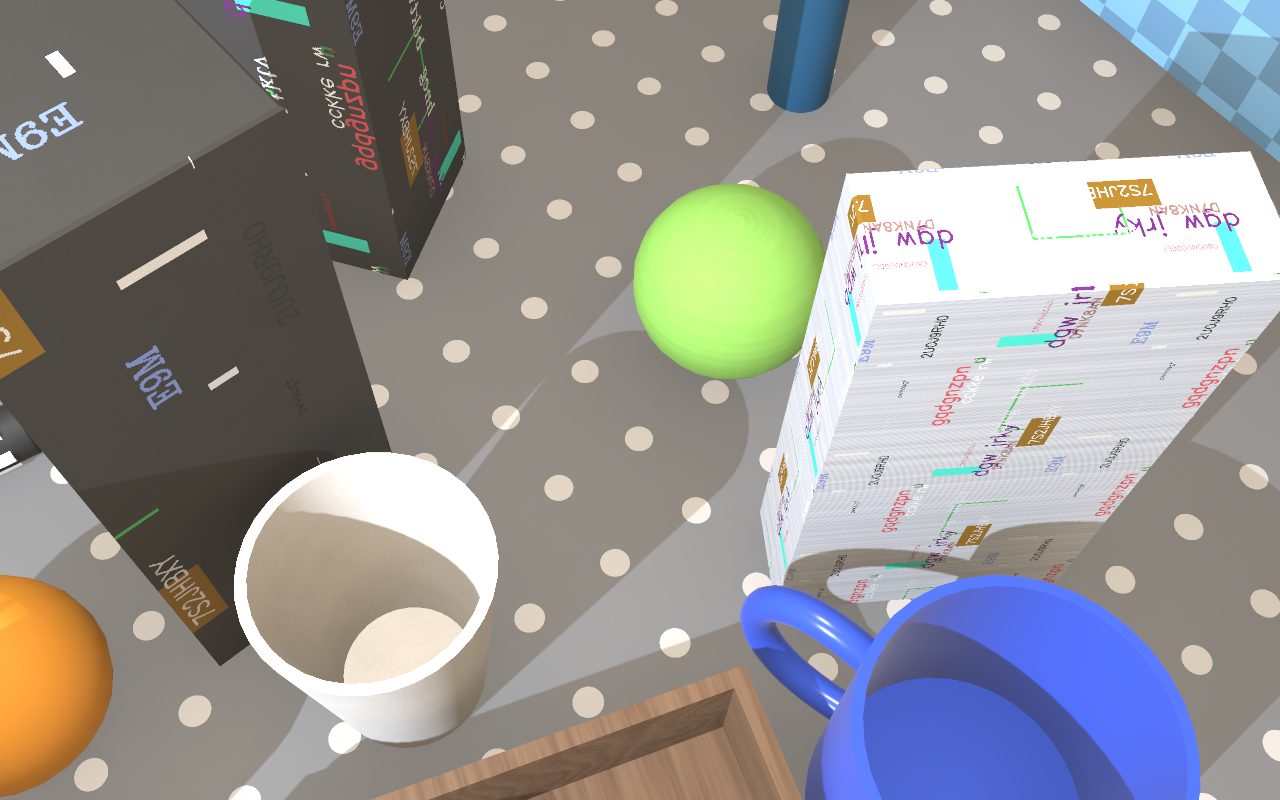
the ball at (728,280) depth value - 39 cm
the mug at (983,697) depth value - 38 cm
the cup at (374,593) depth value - 38 cm
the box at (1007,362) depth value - 28 cm
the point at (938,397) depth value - 29 cm
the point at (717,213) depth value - 40 cm
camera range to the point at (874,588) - 39 cm
